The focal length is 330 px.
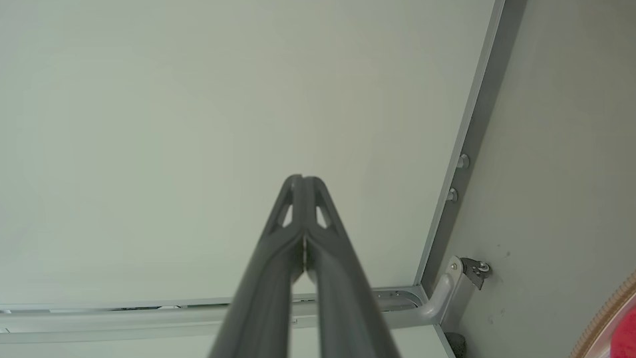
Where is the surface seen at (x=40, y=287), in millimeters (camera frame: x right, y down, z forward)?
(-725, 286, 798)

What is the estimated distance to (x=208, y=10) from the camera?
541 mm

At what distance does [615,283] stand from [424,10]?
1.739 feet

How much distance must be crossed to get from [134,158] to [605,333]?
779mm

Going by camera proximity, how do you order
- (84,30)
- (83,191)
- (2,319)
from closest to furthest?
(84,30) → (83,191) → (2,319)

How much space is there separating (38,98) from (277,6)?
19.09 inches

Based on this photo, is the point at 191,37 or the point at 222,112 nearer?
the point at 191,37

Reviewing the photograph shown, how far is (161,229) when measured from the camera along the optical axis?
76.0cm

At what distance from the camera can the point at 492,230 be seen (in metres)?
0.768

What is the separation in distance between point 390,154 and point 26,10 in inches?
29.38

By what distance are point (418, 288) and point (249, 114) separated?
0.711m

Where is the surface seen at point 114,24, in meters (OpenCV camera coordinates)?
(-0.356, -0.270, 0.524)

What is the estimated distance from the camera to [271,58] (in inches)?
23.66

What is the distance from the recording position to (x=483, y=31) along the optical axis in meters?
0.629

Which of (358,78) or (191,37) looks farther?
(358,78)

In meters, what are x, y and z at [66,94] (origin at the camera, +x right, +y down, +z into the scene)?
(-0.476, -0.159, 0.565)

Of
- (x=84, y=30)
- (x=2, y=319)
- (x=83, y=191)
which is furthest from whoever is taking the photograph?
(x=2, y=319)

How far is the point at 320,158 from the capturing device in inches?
28.80

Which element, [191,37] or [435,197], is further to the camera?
[435,197]

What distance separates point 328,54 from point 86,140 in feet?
1.689

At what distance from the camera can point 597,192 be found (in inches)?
20.61

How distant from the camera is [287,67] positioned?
0.615m

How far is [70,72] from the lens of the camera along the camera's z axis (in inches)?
21.62
